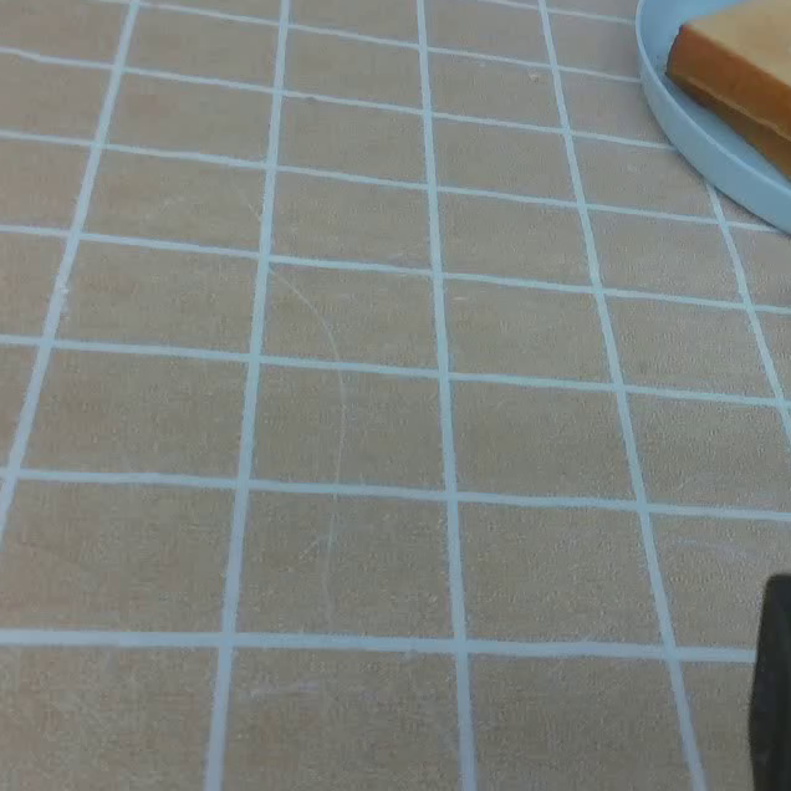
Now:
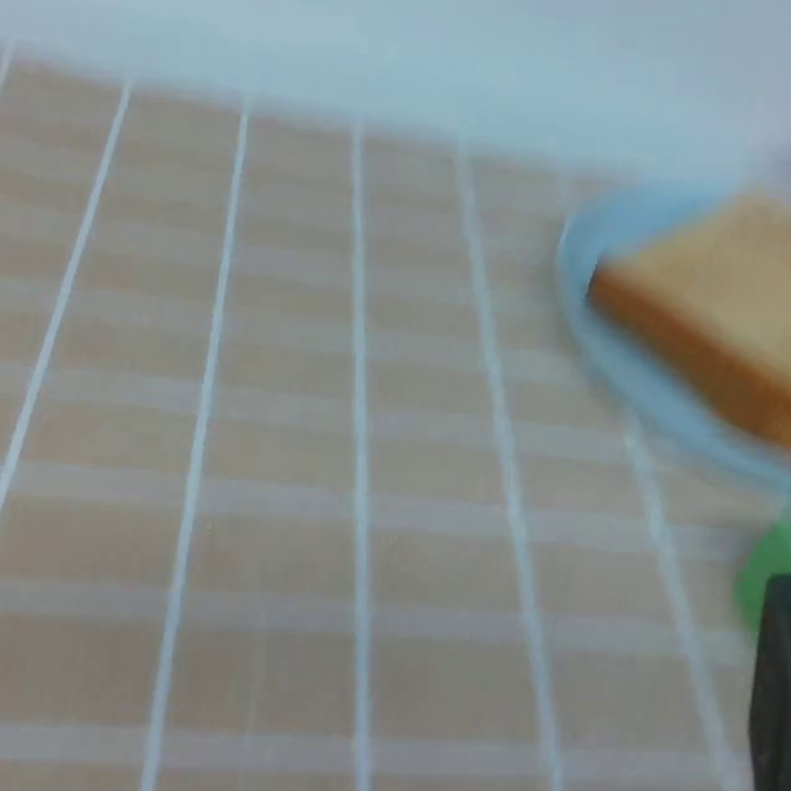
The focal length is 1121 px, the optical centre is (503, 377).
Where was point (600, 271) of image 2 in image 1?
[681, 39]
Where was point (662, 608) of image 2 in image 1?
[752, 376]
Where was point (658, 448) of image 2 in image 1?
[745, 221]
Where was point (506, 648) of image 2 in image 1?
[592, 411]
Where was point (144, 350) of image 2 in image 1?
[205, 120]
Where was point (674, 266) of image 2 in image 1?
[762, 30]
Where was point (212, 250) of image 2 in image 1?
[269, 23]
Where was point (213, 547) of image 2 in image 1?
[287, 311]
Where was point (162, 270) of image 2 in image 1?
[218, 42]
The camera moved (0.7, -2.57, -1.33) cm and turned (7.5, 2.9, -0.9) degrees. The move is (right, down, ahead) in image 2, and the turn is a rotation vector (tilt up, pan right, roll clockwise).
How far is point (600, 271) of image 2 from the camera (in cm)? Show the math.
Match in image 1: (681, 39)
Lens distortion: small
Without the rotation = (681, 39) rotated by (-7.5, -2.9, 0.9) degrees = (623, 198)
Parallax in y = 198 − 271 = -73 px
Pixels from centre = 198 − 377 = -179 px
Depth = (focal length × move down − pixels from centre × move ahead) ÷ parallax = (1121 × (-2.57) − (-179) × (-1.33)) ÷ (-73) = (-2880.97 − 238.07) ÷ (-73) = -3119.04 ÷ (-73) = 42.7 cm
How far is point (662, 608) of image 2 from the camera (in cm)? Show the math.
Match in image 1: (752, 376)
Lens distortion: small
Without the rotation = (752, 376) rotated by (-7.5, -2.9, 0.9) degrees = (694, 526)
Parallax in y = 526 − 608 = -82 px
Pixels from centre = 526 − 377 = 149 px
Depth = (focal length × move down − pixels from centre × move ahead) ÷ parallax = (1121 × (-2.57) − 149 × (-1.33)) ÷ (-82) = (-2880.97 − (-198.17)) ÷ (-82) = -2682.8 ÷ (-82) = 32.7 cm
